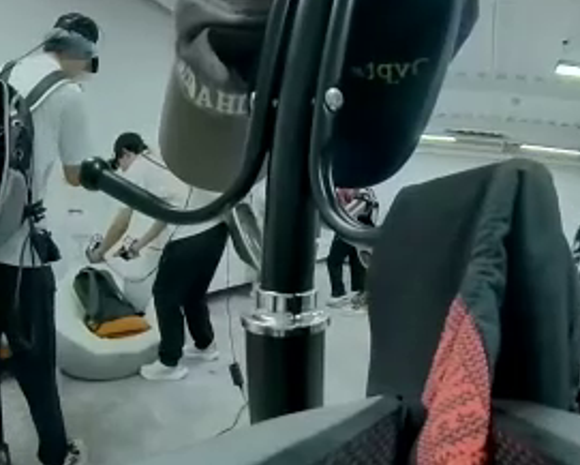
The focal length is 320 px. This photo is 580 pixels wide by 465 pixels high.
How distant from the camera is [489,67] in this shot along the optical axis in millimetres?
3023

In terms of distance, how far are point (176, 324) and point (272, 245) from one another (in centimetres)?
221.8

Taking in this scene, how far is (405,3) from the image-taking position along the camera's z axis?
0.573ft

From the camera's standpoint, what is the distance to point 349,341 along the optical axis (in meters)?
2.650

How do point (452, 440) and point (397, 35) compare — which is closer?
point (452, 440)

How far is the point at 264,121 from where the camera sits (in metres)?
0.197

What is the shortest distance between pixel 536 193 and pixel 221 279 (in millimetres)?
3717

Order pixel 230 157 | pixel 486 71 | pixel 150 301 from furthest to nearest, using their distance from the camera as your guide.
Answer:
pixel 486 71 → pixel 150 301 → pixel 230 157

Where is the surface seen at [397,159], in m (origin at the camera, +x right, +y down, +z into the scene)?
(0.059, -0.043, 0.179)

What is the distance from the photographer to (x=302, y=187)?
7.23 inches

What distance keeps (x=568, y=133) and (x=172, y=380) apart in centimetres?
478.5

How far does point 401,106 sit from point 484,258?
11.9 centimetres

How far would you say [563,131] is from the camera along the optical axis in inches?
117.06

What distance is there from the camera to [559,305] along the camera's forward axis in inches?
3.00

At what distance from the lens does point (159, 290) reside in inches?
86.33

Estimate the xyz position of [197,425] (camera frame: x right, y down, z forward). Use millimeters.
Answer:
(-514, 921, 1572)

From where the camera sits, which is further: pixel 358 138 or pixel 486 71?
pixel 486 71

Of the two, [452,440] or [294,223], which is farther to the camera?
[294,223]

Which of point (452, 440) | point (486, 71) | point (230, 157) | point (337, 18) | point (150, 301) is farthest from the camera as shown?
point (486, 71)

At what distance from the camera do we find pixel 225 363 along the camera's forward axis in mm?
2268

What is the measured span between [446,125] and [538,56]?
1.539 m

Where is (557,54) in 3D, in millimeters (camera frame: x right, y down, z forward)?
(2508, -1937, 2263)

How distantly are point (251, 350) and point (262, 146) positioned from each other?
0.120m
